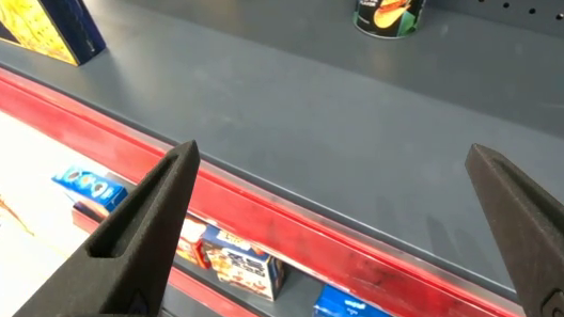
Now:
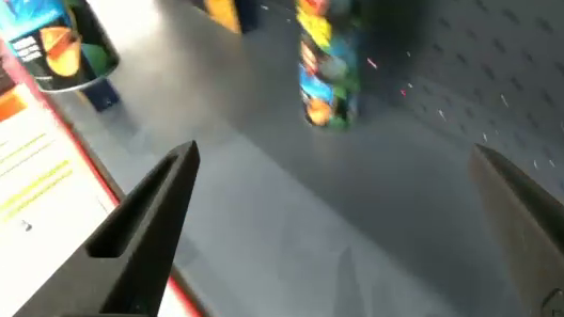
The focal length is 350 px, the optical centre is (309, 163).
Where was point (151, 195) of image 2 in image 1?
on the gripper
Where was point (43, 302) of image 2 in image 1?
on the gripper
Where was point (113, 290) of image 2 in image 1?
on the gripper
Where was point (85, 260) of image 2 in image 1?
on the gripper
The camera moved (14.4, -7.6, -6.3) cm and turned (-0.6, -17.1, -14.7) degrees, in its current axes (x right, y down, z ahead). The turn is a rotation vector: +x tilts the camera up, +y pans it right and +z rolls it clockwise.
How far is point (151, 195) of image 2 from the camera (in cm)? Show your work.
Match in image 1: it moves with the camera, so can't triangulate
Depth by eye: about 9.4 cm
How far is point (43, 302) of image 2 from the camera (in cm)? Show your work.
Match in image 1: it moves with the camera, so can't triangulate
Depth by eye: about 6.4 cm
